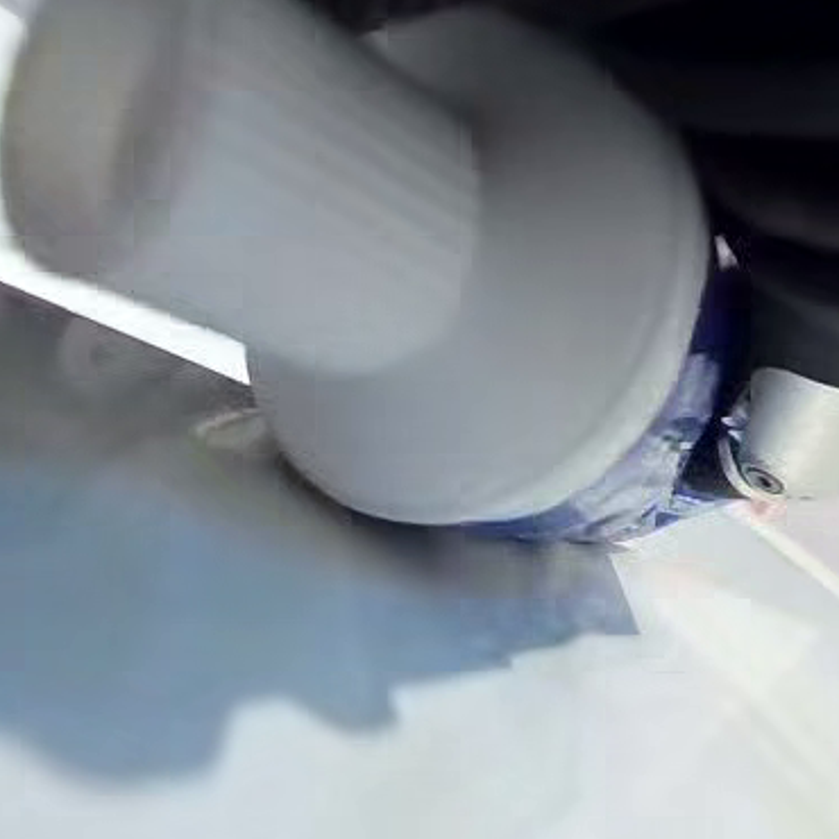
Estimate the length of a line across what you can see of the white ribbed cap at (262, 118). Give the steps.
Real size ≈ 2.7 cm
Opposite edges: (182, 316), (307, 9)
Apparent size = sqrt((307 - 182)^2 + (316 - 9)^2) = 331 px
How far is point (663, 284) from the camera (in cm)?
6.7
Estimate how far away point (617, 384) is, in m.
0.07
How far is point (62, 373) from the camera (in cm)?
9.0
